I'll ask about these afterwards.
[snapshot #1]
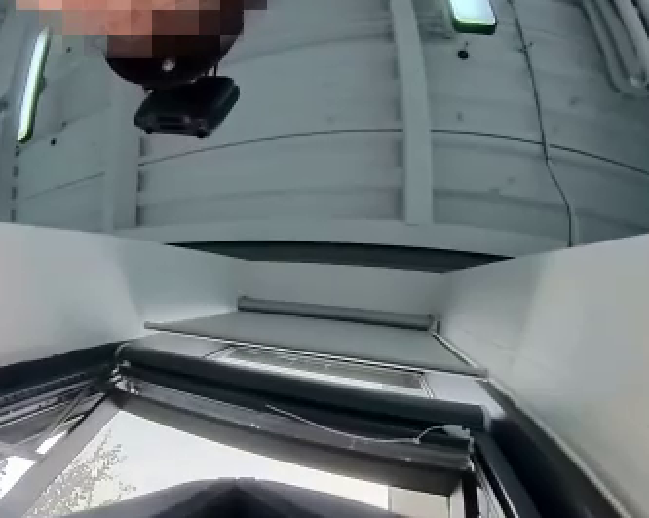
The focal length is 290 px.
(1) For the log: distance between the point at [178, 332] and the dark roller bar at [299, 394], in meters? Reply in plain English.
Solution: About 0.332 m, straight-line.
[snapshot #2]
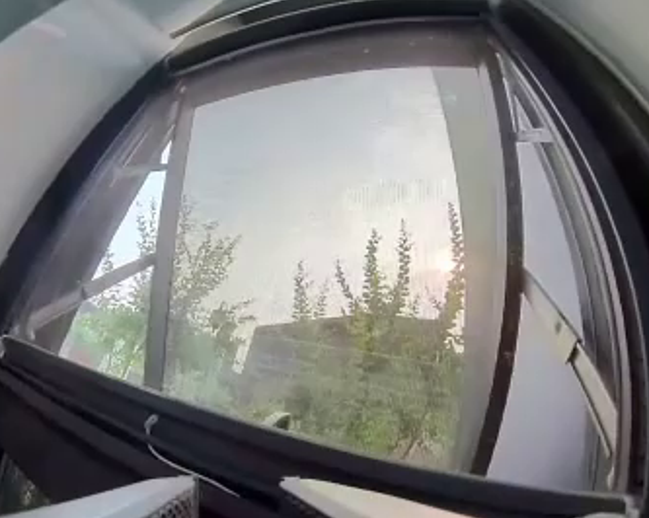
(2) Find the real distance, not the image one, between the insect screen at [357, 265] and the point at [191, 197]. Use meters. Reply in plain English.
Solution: Somewhere around 0.404 m.
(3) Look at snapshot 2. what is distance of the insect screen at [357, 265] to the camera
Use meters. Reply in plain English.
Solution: 0.551 m, roughly.
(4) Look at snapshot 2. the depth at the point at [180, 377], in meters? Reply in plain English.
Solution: It's 0.568 m away.
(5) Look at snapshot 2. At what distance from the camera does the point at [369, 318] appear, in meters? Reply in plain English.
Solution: Close to 0.529 m.
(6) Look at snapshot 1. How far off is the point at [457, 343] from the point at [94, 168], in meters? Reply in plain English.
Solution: My estimate is 2.566 m.
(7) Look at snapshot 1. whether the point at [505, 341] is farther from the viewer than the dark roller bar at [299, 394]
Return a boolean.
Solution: True
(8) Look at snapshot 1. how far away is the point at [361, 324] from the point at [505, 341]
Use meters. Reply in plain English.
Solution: ~0.615 m
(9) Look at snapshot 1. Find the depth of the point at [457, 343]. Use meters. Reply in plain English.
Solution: Approximately 0.829 m.
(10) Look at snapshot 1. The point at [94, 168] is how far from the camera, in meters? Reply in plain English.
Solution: The point at [94, 168] sits about 1.904 m away.
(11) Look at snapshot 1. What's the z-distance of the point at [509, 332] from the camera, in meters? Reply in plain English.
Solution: Somewhere near 0.514 m.
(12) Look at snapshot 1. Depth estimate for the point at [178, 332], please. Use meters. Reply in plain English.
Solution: Its depth is about 0.593 m.
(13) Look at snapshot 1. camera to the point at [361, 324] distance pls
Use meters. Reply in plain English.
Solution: 1.097 m from the camera.
